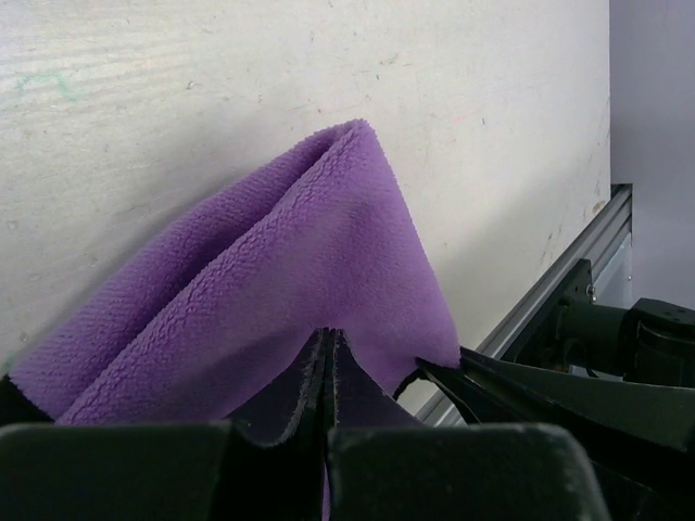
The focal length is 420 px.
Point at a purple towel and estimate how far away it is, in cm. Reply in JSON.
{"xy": [305, 246], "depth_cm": 13.8}
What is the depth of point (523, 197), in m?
0.361
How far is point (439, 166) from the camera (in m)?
0.269
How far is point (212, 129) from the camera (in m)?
0.161
